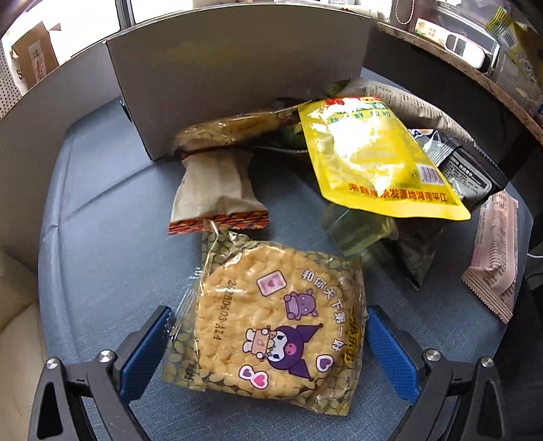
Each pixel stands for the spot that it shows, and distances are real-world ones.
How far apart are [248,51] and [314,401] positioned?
0.808ft

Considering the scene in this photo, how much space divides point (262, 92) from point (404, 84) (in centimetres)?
82.3

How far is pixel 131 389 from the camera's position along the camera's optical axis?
0.170 feet

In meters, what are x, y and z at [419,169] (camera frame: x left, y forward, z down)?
(-0.080, 0.101, -0.030)

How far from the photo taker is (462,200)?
0.335 ft

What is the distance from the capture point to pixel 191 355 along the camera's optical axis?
0.281 ft

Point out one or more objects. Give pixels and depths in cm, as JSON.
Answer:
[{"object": "cracker pack", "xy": [271, 318], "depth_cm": 9.1}]

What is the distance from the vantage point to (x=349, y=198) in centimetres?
8.7

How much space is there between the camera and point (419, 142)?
135 mm

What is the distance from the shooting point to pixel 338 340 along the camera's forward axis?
3.38 inches

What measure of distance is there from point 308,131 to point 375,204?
6.4cm

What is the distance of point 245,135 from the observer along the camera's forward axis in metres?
0.139

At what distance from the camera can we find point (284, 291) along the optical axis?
97 millimetres

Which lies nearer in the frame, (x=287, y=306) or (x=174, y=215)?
(x=287, y=306)

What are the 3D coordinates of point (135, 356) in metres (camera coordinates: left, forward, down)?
(0.052, 0.062, 0.050)

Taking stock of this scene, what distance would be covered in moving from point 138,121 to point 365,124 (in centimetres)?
16.5

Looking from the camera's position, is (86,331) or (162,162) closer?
(86,331)

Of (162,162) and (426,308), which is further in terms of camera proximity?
(162,162)
